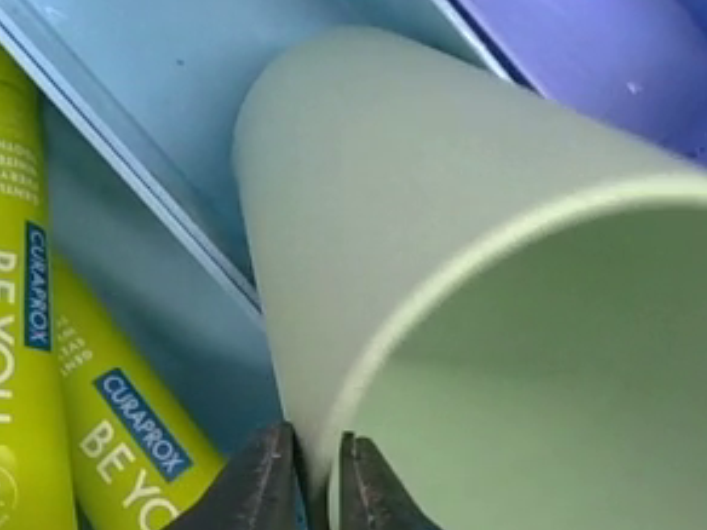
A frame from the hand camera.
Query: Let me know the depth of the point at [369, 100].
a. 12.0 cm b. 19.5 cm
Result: b
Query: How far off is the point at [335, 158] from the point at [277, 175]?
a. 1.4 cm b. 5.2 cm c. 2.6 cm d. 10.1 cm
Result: c
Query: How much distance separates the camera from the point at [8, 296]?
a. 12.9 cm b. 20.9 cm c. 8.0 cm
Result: b
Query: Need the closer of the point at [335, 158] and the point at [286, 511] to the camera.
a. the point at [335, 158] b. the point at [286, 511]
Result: b
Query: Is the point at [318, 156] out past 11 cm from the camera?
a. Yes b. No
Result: a
